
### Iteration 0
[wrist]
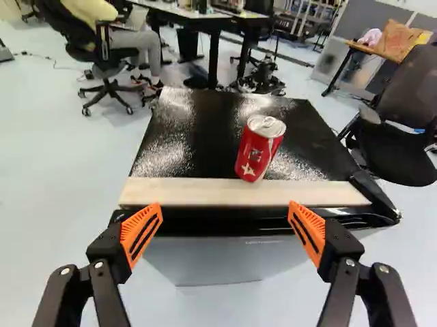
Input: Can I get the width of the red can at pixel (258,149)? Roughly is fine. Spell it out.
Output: Five centimetres.

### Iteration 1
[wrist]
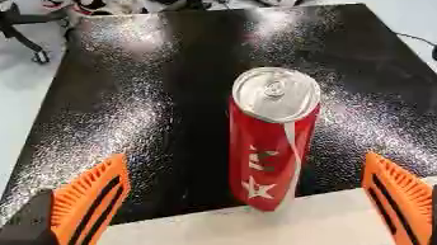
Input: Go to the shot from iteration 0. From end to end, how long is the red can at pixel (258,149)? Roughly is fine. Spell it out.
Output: Eleven centimetres.
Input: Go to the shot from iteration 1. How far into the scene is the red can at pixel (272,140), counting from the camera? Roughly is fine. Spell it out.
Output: Eighteen centimetres.
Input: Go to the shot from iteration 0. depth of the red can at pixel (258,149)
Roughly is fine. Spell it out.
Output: Twenty-three centimetres.
